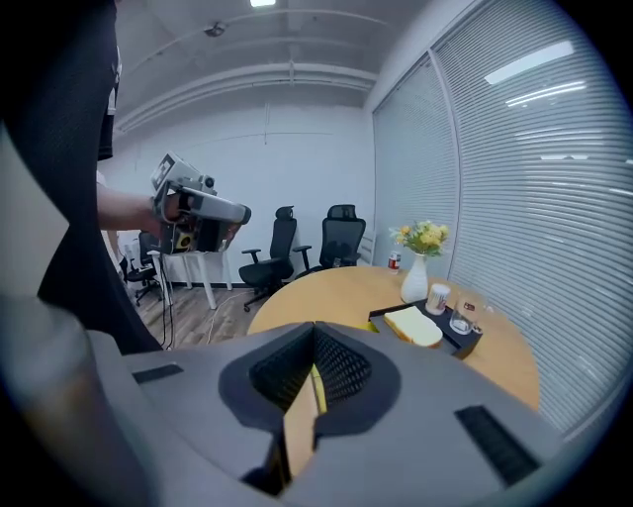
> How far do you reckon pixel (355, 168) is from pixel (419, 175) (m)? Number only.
1.016
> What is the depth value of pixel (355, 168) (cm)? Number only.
180.8
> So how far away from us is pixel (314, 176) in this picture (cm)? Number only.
180.0
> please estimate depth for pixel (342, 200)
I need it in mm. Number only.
1885
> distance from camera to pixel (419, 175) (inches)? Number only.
38.2
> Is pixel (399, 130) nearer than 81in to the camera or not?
yes
